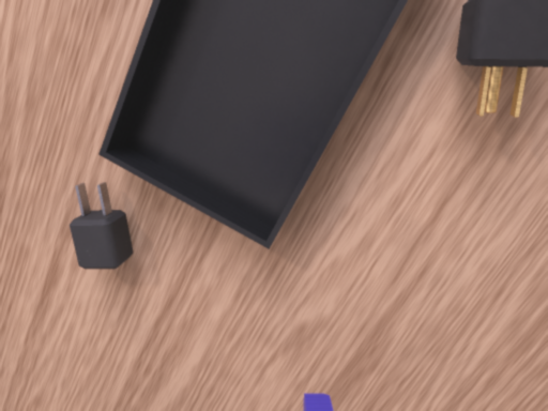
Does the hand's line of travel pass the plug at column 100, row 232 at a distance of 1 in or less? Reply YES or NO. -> NO
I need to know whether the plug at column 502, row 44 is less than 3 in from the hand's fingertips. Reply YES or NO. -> NO
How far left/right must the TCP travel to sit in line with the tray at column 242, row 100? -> Right by 1.8 cm
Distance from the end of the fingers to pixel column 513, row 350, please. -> 19.4 cm
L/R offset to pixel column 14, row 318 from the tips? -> Left by 13.2 cm
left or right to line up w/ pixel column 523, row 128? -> Right
